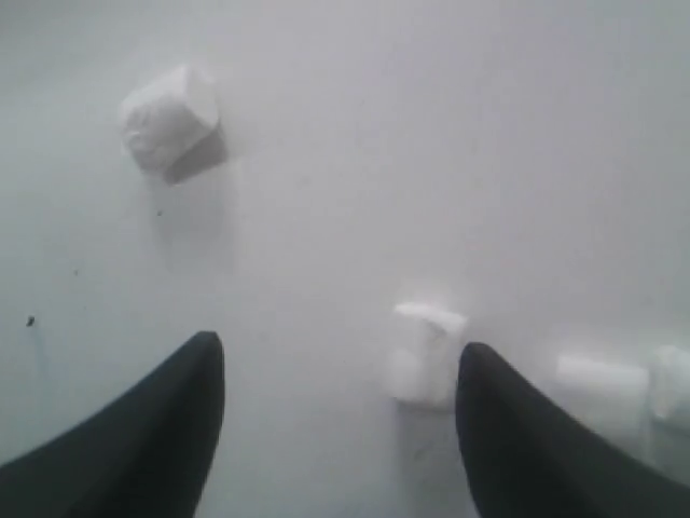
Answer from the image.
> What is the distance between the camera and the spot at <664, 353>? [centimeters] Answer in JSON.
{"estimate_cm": 16.1}
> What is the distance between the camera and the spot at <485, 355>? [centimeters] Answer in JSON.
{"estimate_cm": 11.0}
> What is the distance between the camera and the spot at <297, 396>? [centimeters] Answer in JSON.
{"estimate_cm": 17.7}
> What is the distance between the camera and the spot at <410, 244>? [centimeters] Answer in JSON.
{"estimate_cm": 17.3}
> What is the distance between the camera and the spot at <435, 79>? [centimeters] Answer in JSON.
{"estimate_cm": 17.2}
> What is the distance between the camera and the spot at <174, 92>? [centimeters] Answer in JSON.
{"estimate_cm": 16.0}
